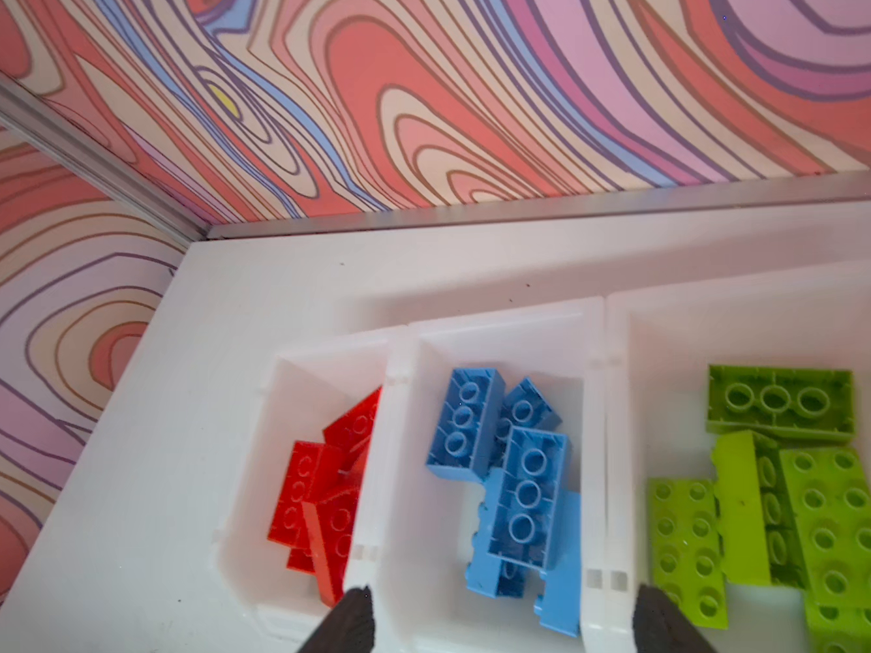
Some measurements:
<question>If a text caption were centered exactly between the blue rectangular plastic brick seen at x=462, y=444 and the green brick seen at x=784, y=404, on which side of the caption would the green brick seen at x=784, y=404 be: right or left?</question>
<answer>right</answer>
<question>If the image were mirrored left-to-right, which side would the green brick seen at x=784, y=404 be on relative to the blue rectangular plastic brick seen at x=462, y=444, right or left?</question>
<answer>left</answer>
